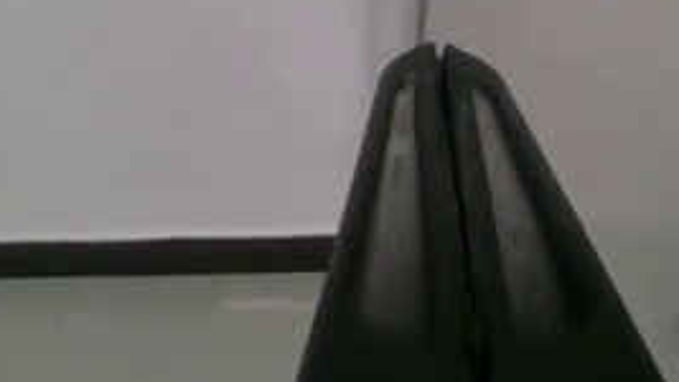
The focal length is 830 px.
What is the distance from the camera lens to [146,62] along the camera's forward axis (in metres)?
0.80

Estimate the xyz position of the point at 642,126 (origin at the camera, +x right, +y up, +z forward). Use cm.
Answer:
(18.8, 4.1, 51.2)

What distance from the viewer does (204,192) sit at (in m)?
0.95

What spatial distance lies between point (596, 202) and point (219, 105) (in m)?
0.42

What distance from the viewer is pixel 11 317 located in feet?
3.35

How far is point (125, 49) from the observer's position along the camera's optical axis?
79.3 centimetres

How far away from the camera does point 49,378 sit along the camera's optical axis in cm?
97.9

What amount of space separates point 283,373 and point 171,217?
219mm

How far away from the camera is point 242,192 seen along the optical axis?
3.130 ft

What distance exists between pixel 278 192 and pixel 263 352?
19.0 cm

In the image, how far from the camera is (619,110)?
0.50 m

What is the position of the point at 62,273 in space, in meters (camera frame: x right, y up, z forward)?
(-0.337, -0.098, 1.042)

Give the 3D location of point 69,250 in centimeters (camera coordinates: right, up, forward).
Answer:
(-31.9, -6.9, 101.1)

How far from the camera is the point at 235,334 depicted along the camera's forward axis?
3.301 ft

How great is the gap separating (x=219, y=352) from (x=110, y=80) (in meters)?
0.35

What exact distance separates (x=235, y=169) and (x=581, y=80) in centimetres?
52.0

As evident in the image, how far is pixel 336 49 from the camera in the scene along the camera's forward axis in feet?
2.62
